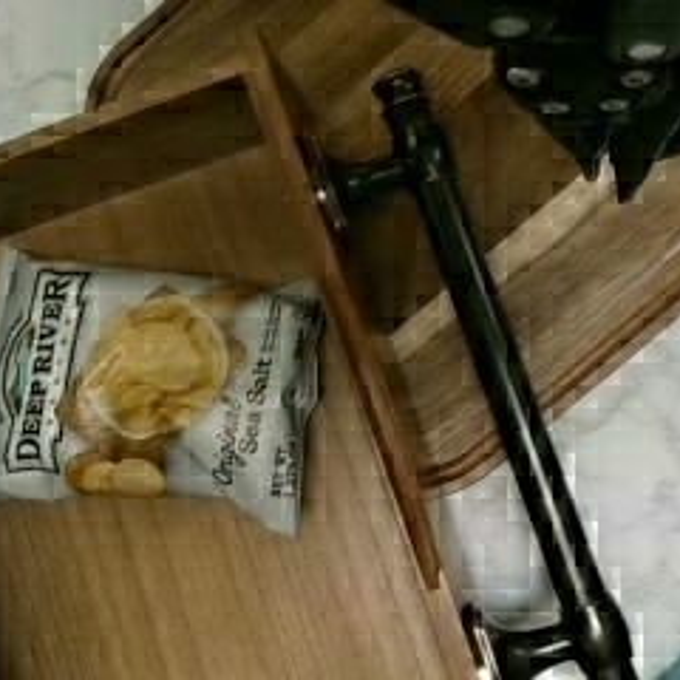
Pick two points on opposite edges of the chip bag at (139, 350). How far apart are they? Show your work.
True size ~ 10.7 cm
Edges: (125, 493), (148, 273)
Apparent size = sqrt((148 - 125)**2 + (493 - 273)**2) = 221 px
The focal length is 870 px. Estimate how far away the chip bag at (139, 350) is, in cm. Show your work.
Distance from the camera = focal length * true size / apparent size = 870 * 10.7 / 221 = 42.1 cm
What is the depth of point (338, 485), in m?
0.441
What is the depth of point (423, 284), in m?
0.464
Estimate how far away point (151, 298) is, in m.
0.423
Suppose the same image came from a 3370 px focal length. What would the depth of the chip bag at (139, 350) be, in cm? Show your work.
Distance from the camera = focal length * true size / apparent size = 3370 * 10.7 / 221 = 163.2 cm
